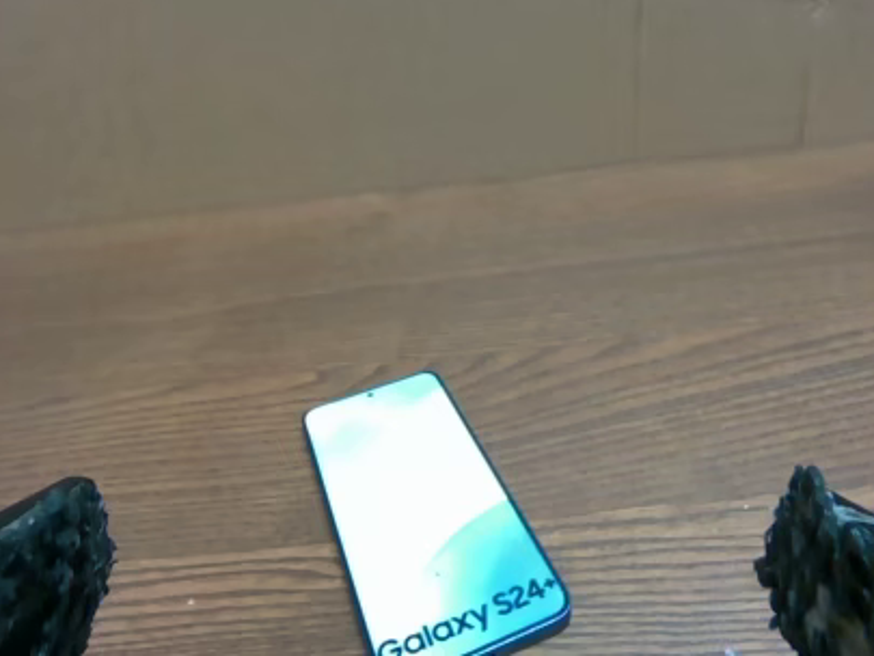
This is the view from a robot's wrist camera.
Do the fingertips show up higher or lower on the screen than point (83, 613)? higher
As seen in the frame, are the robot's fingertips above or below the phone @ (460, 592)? above
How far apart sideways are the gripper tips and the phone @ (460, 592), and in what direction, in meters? 0.004 m to the right
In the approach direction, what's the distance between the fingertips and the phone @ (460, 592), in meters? 0.112 m
